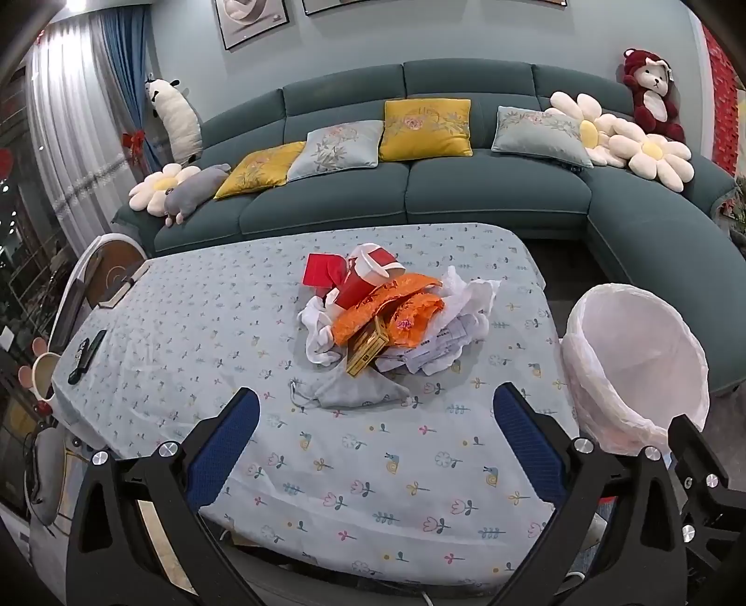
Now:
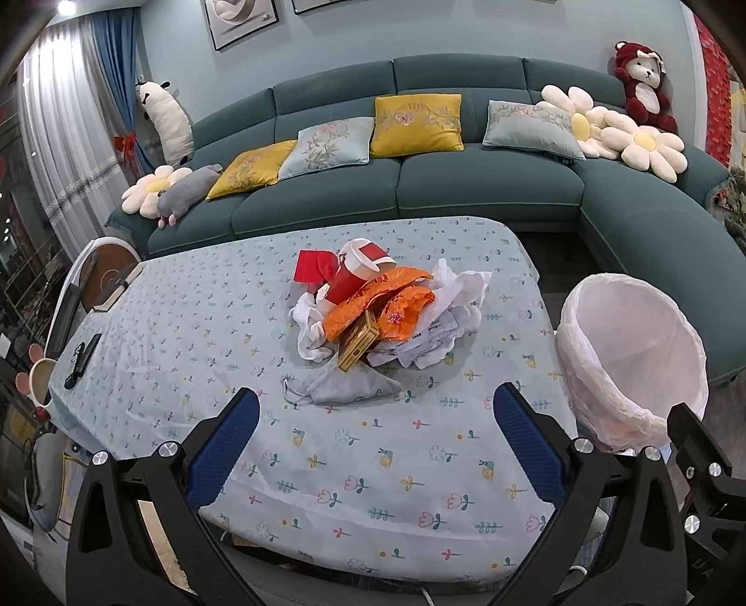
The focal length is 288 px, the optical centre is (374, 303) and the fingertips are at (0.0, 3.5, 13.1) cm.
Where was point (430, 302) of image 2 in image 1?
[439, 309]
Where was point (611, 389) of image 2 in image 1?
[615, 400]
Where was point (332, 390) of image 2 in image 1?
[340, 394]
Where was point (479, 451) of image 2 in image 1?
[483, 458]
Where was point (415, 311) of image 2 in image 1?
[424, 318]
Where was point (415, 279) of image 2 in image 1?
[425, 286]
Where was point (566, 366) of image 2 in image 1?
[571, 375]
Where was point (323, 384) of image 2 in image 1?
[331, 388]
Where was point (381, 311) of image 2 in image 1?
[390, 317]
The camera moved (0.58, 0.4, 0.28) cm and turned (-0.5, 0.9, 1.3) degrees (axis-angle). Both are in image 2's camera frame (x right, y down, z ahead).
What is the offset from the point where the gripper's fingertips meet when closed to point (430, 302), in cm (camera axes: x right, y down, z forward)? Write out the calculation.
Same point in image 1: (439, 309)
Lens distortion: small
Corrected for the turn = (439, 309) rotated by (0.5, -0.9, -1.3) degrees = (434, 305)
Disparity in x = 434 - 430 = 4 px, too small to triangulate
Depth ≈ 29.4 cm
Right of the camera = (x - centre x) · depth / focal length = (430 - 374) · 29.4 / 288 = 5.7 cm
Down from the camera = (y - centre y) · depth / focal length = (302 - 303) · 29.4 / 288 = -0.1 cm
From the fingertips = (right, down, depth) - fingertips = (5.7, -0.1, 29.4) - (0.0, 3.5, 13.1) = (5.7, -3.6, 16.3) cm
If I closed now, would that point be between the fingertips? no
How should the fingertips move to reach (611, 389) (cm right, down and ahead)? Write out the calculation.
Same point in image 1: (615, 400)
Lens distortion: too large to triangulate
Depth ≈ 20.4 cm
Right of the camera ≈ 23.8 cm
Down from the camera ≈ 8.7 cm
From the fingertips = (right, down, depth) - fingertips = (23.8, 8.7, 20.4) - (0.0, 3.5, 13.1) = (23.8, 5.2, 7.3) cm
If I closed now, would that point be between the fingertips? no
